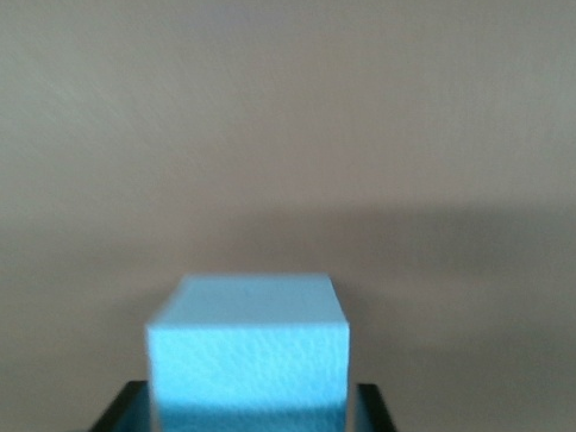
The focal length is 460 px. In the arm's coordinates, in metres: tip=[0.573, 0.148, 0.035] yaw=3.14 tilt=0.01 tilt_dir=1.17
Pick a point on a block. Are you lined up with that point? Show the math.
Block: pixel (248, 413)
Where the gripper would land: (255, 402)
Gap right in the picture ≈ -0.001 m
Gap up in the picture ≈ 0.010 m (measured parallel to the ground, though from here the point appears below the landing spot)
Picture right, in the arm's axes = (cos(yaw), sin(yaw)) = (cos(3.14), sin(3.14)) = (-1.000, 0.002)
Picture up, in the arm's axes = (-sin(yaw), cos(yaw)) = (-0.002, -1.000)
Move = gap right × picture right + gap up × picture up = -0.001 × (-1.000, 0.002) + 0.010 × (-0.002, -1.000) = (0.001, -0.010) m
New position = tip + move = (0.573, 0.148) + (0.001, -0.010) = (0.574, 0.138) m
Distance to move = √(0.001² + (-0.010)²) = 0.010 m
Lined up (within 0.02 m)? 0.010 < 0.02, so yes
